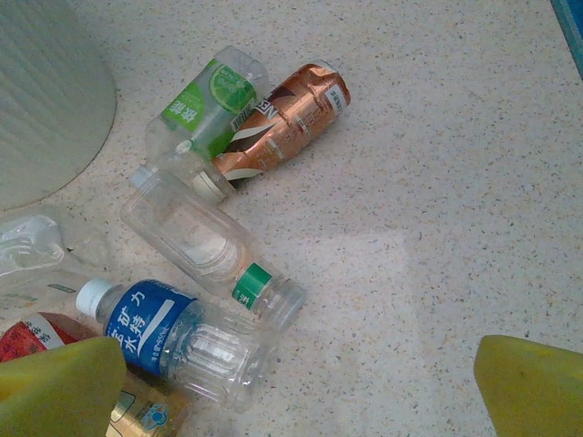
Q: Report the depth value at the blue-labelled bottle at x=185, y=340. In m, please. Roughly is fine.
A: 0.25 m
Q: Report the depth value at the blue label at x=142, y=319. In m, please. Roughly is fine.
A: 0.25 m
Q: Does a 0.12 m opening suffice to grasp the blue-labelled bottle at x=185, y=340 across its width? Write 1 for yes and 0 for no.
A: 1
